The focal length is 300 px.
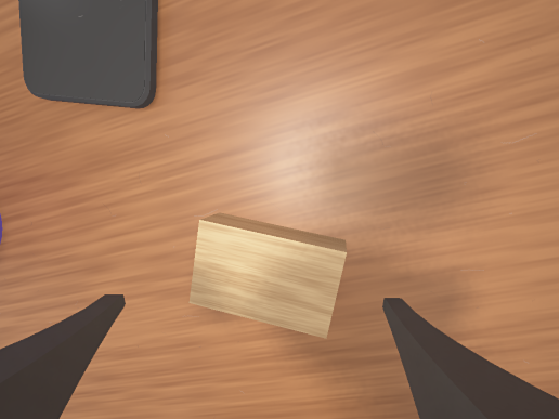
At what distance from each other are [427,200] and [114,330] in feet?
0.64

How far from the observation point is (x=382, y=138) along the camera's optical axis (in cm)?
14.1

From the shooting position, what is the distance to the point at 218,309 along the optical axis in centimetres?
14.2

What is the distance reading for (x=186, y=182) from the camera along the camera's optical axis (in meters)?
0.16

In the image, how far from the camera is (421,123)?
5.39 inches

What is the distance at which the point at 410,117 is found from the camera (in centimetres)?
13.7

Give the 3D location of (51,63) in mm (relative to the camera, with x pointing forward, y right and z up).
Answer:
(160, -114, 73)

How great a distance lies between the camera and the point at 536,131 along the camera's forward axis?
0.13 metres

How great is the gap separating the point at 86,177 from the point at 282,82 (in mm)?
121

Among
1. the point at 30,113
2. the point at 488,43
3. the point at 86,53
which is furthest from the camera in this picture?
the point at 30,113

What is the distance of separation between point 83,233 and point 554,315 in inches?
9.86

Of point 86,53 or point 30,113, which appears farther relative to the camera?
point 30,113

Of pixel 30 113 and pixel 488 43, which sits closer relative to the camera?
pixel 488 43

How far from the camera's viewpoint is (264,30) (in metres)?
0.14

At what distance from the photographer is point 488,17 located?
12.7 centimetres

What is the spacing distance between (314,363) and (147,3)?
0.20 metres

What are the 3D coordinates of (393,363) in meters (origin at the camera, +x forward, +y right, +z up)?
(0.153, 0.061, -0.082)
